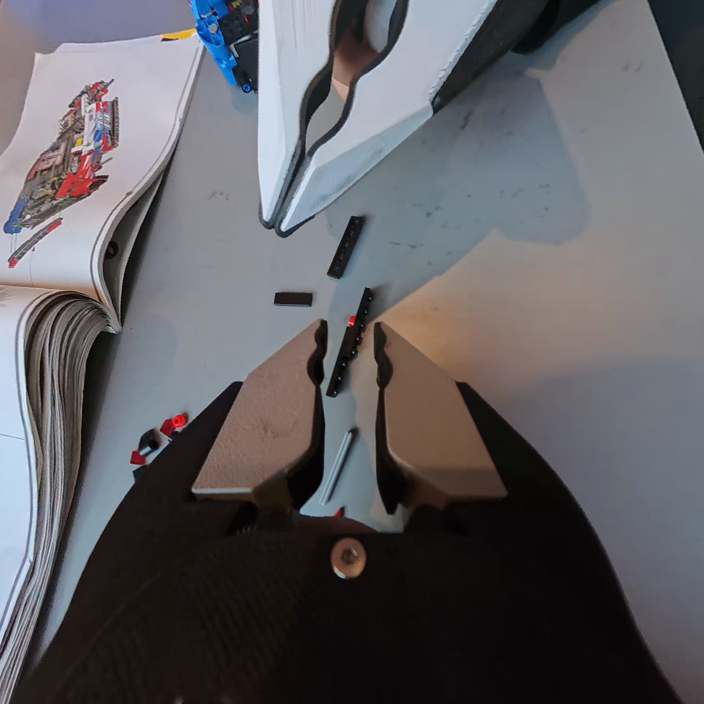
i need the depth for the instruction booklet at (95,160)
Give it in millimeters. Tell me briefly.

Roughly 242mm from the viewpoint.

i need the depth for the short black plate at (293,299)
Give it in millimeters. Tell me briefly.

Roughly 181mm from the viewpoint.

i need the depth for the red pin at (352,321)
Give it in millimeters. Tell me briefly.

Roughly 166mm from the viewpoint.

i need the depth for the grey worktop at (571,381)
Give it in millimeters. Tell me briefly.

Roughly 142mm from the viewpoint.

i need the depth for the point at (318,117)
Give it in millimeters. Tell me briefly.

Roughly 207mm from the viewpoint.

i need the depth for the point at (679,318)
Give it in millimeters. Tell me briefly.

Roughly 136mm from the viewpoint.

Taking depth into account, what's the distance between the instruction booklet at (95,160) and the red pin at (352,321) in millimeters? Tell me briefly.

Straight line: 264mm.

